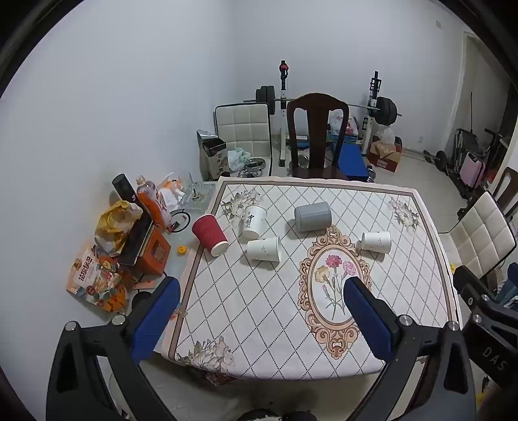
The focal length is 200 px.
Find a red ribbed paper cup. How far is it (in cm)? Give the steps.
Pixel: (209, 235)
Edges: (199, 217), (221, 254)
Size in the image = √((221 − 199)² + (254 − 217)²) = 43 px
Actual size ≈ 12.9 cm
Depth = focal length × actual size / size in the image = 200 × 12.9 / 43 = 60.0 cm
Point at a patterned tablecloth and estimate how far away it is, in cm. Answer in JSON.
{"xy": [259, 308], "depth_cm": 48.5}
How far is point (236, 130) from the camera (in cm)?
139.2
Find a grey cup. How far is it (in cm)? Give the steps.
Pixel: (312, 216)
Edges: (312, 203), (314, 230)
Size in the image = √((314 − 312)² + (230 − 203)²) = 27 px
Actual size ≈ 8.2 cm
Depth = focal length × actual size / size in the image = 200 × 8.2 / 27 = 60.7 cm
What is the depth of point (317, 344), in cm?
40.6
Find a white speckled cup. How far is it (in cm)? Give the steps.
Pixel: (264, 248)
Edges: (264, 239), (264, 260)
Size in the image = 260 − 239 = 21 px
Actual size ≈ 5.8 cm
Depth = focal length × actual size / size in the image = 200 × 5.8 / 21 = 55.2 cm
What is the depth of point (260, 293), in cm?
51.3
